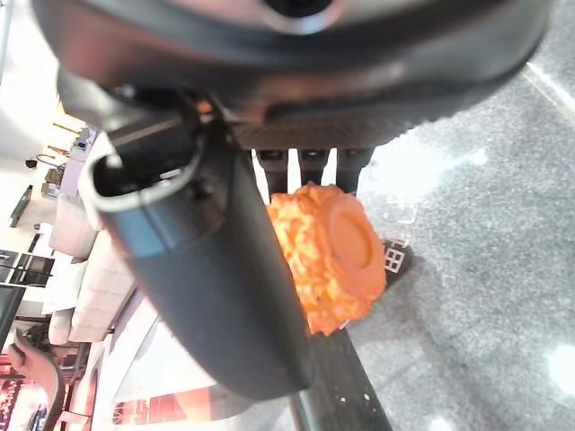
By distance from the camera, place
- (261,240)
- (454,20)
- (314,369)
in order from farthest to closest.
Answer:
(314,369), (261,240), (454,20)

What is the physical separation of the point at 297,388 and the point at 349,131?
75 mm

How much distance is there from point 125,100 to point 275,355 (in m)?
0.069

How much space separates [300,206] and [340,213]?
0.021 meters

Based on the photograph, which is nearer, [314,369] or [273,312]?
[273,312]

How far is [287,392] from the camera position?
0.081 m

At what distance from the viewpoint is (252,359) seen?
7.1 centimetres

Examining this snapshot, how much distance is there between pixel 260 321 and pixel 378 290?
0.259ft

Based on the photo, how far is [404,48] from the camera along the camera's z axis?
0.143ft

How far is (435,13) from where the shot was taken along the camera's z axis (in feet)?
0.132

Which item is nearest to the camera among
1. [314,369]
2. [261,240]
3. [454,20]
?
[454,20]

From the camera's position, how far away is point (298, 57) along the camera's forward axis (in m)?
0.044

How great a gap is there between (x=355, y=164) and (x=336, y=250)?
0.134 ft

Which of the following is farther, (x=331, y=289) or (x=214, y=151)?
(x=331, y=289)

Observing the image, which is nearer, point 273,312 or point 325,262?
point 273,312

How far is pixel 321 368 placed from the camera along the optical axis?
0.379 feet

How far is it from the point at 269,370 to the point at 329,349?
5.6cm

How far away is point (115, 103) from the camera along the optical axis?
4.8 centimetres

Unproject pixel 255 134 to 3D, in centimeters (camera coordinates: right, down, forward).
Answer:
(-0.7, -2.0, 6.1)

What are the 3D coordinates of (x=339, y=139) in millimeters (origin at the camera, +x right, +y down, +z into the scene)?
(13, -20, 65)

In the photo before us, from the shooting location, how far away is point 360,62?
0.045 m

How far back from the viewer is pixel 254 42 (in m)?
0.043

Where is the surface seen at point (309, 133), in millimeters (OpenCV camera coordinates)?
(5, -20, 61)
